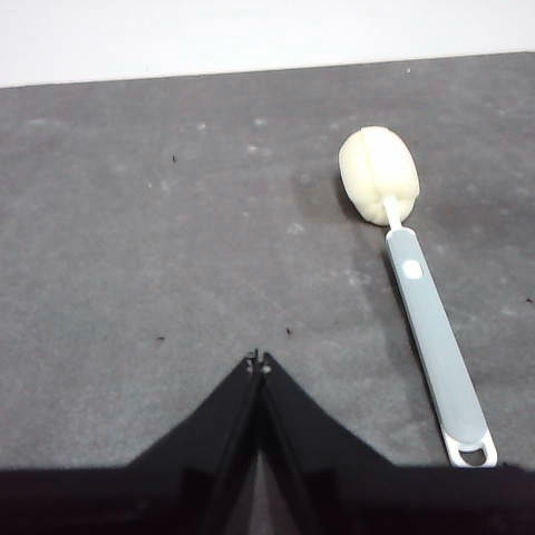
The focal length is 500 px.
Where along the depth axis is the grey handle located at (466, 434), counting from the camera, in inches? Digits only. 8.8
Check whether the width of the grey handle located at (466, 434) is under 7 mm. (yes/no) no
